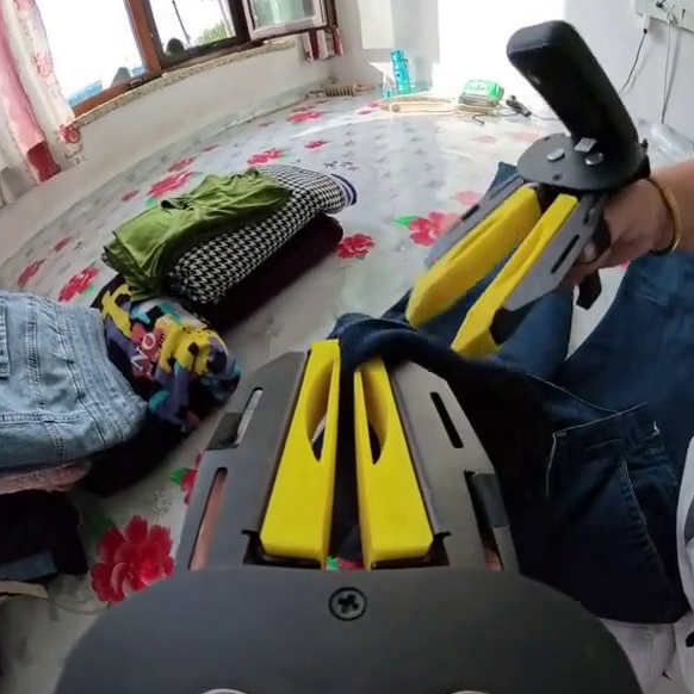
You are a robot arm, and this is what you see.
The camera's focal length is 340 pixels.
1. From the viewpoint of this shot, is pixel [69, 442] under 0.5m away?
yes
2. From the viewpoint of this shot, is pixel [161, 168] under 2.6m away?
yes
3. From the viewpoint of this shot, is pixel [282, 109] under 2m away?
yes
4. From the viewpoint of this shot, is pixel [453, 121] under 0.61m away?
no
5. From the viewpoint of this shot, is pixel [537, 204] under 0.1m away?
no
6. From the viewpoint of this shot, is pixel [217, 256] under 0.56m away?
yes
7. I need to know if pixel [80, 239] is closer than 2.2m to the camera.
yes
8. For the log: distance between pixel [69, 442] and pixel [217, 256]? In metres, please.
0.281m
